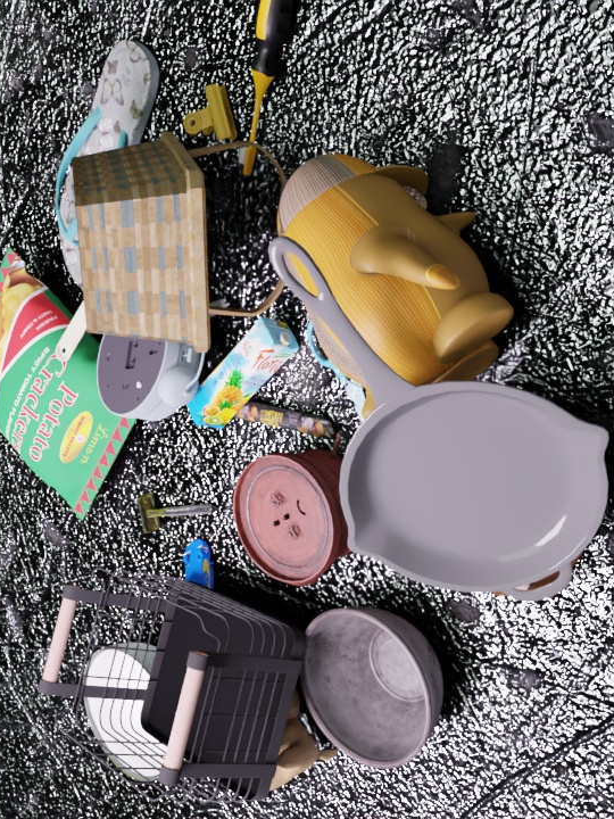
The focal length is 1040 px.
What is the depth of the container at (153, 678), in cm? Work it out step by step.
Endpoints: (47, 655), (289, 709)
Physical size ≈ 23.1 cm
Size in the image = √((289 - 47)² + (709 - 655)²) = 248 px
Distance = focal length × physical size / size in the image = 1040 × 23.1 / 248 = 96.9 cm
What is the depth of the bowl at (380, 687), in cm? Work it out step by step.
Endpoints: (371, 608), (371, 766)
Physical size ≈ 14.2 cm
Size in the image = 766 - 608 = 158 px
Distance = focal length × physical size / size in the image = 1040 × 14.2 / 158 = 93.5 cm
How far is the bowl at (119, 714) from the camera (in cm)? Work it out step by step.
Endpoints: (119, 644), (132, 779)
Physical size ≈ 15.3 cm
Size in the image = √((132 - 119)² + (779 - 644)²) = 136 px
Distance = focal length × physical size / size in the image = 1040 × 15.3 / 136 = 117.0 cm
